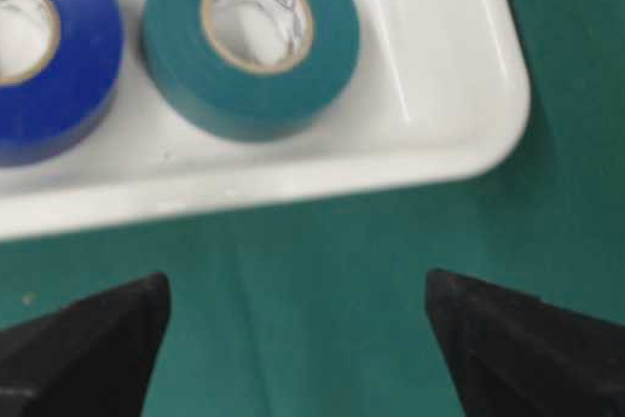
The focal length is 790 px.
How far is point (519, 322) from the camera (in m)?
0.114
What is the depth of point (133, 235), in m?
0.251
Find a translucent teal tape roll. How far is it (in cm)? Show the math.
Location: (233, 94)
Opposite edges: (145, 51), (358, 51)
Apparent size = 358 - 145 = 213 px
Actual size ≈ 7.0 cm
Depth = focal length * actual size / apparent size = 790 * 7.0 / 213 = 26.0 cm
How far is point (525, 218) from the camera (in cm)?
29.2
